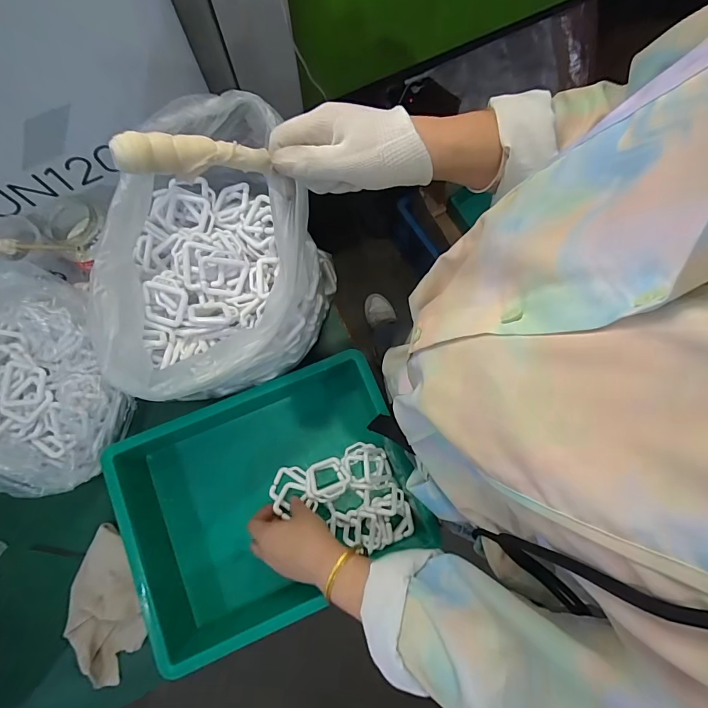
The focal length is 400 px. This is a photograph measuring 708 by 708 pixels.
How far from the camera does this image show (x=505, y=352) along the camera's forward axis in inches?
8.13

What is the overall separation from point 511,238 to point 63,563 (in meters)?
0.668

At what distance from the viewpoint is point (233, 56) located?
1.563 feet

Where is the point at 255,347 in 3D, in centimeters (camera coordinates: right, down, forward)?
(-9.5, -0.6, 38.3)

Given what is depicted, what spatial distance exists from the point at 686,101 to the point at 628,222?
5.6 centimetres

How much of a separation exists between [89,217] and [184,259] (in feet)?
0.712

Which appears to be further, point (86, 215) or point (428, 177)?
point (86, 215)

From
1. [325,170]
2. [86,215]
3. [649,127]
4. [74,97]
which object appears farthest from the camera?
[86,215]

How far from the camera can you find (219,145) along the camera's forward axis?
275mm

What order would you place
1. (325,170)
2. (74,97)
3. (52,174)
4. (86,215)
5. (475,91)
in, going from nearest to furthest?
(325,170), (74,97), (52,174), (86,215), (475,91)

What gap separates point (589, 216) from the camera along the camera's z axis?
0.642 ft

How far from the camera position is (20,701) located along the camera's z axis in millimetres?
503

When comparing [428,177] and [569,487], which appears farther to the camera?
[428,177]

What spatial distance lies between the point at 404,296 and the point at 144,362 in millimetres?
1168

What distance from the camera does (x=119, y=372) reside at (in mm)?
357

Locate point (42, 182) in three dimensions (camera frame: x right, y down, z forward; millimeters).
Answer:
(-383, -211, 490)

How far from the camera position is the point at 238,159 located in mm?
285

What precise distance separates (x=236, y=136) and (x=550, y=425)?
413 mm

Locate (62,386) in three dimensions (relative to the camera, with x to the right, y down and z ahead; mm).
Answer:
(-363, 41, 495)

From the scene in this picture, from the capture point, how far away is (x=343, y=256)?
148.0 cm

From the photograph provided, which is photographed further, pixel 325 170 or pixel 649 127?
pixel 325 170

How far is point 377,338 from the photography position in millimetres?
1294

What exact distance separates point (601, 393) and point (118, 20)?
1.719ft
